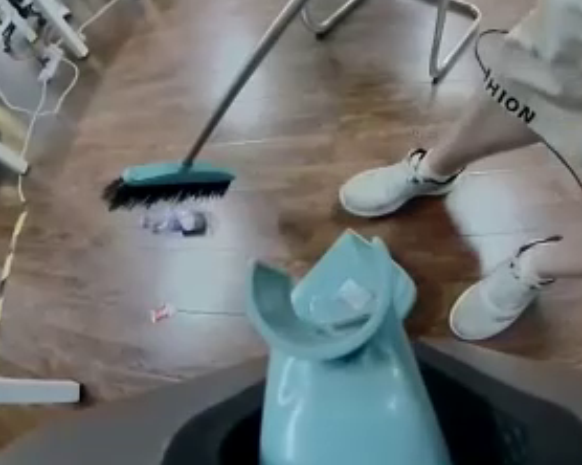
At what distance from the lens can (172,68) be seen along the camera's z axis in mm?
1216

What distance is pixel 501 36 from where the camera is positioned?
31.63 inches

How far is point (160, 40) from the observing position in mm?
1330

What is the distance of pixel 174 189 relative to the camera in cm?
60.4

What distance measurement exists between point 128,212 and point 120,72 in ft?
2.567

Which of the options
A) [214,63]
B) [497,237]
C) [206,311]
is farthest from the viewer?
[214,63]

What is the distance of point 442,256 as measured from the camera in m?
0.689

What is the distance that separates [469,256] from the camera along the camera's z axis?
0.667m

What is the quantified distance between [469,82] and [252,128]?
0.712m

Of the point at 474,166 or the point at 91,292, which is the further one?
the point at 91,292

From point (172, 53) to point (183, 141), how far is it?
0.534 meters

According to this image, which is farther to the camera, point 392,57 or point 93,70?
point 93,70

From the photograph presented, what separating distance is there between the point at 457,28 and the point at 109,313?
147.3 centimetres

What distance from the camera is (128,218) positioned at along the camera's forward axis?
1009 millimetres

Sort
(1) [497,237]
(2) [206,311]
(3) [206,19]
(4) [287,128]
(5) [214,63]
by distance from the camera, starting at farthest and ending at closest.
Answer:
(3) [206,19]
(5) [214,63]
(4) [287,128]
(2) [206,311]
(1) [497,237]

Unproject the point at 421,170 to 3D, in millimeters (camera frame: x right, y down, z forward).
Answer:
(285, -133, 643)

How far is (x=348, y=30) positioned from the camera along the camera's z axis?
39.77 inches

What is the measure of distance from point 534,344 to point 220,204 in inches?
34.58

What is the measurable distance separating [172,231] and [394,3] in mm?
1165

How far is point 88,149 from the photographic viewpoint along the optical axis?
1195mm

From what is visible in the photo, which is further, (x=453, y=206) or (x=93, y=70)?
(x=93, y=70)

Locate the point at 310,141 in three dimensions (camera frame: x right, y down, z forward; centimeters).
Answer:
(5.2, -26.4, 89.7)

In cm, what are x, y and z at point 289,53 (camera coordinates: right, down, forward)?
(-2.8, -64.7, 104.9)
